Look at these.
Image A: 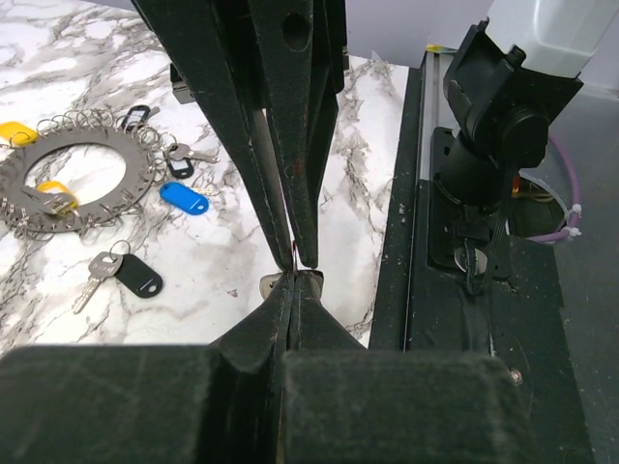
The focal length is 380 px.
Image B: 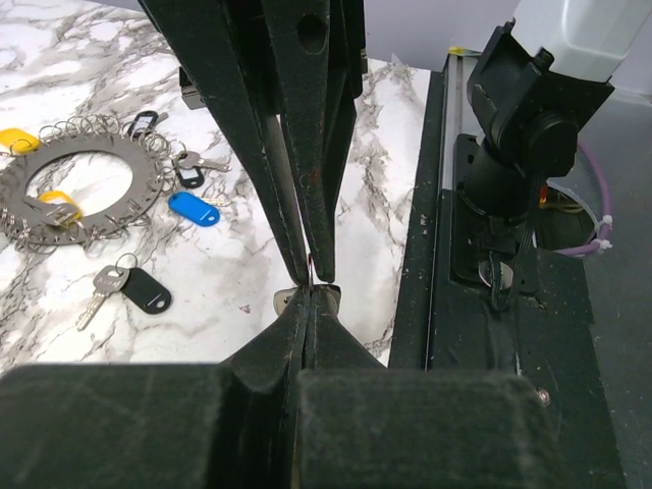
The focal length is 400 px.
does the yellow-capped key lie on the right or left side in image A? left
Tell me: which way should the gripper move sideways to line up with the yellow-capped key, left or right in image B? left
